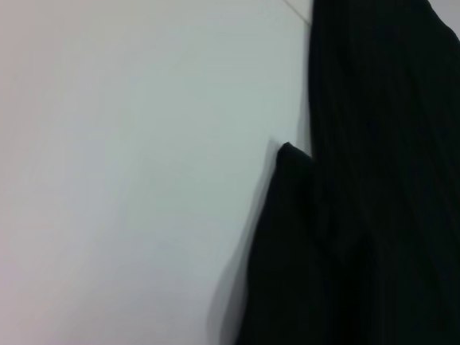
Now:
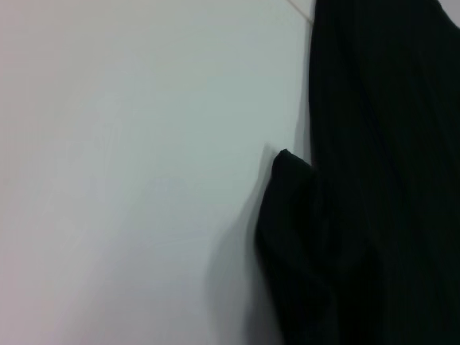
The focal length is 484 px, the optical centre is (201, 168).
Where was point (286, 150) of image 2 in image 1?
[288, 143]
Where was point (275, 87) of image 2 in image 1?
[278, 85]
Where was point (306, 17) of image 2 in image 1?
[305, 20]
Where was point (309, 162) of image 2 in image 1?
[310, 155]
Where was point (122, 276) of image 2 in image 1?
[151, 252]
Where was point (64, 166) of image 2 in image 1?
[99, 156]
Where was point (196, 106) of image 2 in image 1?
[208, 103]
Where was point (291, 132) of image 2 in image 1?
[293, 127]
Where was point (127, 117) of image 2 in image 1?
[150, 114]
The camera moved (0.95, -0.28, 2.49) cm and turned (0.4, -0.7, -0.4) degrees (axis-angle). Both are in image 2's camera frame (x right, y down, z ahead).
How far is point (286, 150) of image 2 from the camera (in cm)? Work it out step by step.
Same point in image 1: (288, 143)
Lens distortion: small
With the camera's turn undone = (288, 143) rotated by (-0.4, 0.7, 0.4) degrees = (294, 147)
Parallax in x = 294 - 286 = 8 px, too small to triangulate
Depth by eye: about 26.2 cm
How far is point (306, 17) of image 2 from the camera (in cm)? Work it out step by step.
Same point in image 1: (305, 20)
Lens distortion: small
With the camera's turn undone = (305, 20) rotated by (-0.4, 0.7, 0.4) degrees = (312, 24)
Parallax in y = 24 - 17 = 7 px, too small to triangulate
Depth by eye: about 35.9 cm
